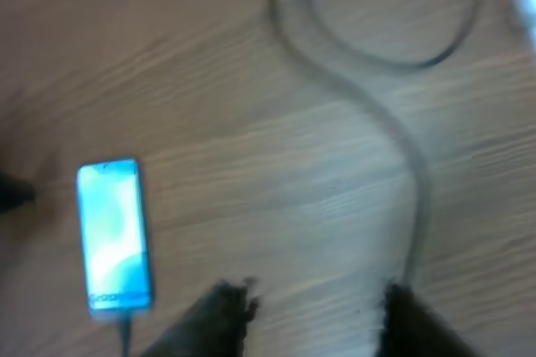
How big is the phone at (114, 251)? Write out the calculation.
Physical size ≈ 16.2 cm
Edge pixels: (106, 162), (121, 313)
Size in the image = √((121 − 106)² + (313 − 162)²) = 152 px
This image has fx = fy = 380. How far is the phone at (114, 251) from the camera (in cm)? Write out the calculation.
Depth = focal length × physical size / size in the image = 380 × 16.2 / 152 = 40.5 cm
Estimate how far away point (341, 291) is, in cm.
36.4
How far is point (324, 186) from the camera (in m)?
0.37
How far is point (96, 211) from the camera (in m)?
0.41
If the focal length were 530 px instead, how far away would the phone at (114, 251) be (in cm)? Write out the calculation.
Depth = focal length × physical size / size in the image = 530 × 16.2 / 152 = 56.5 cm
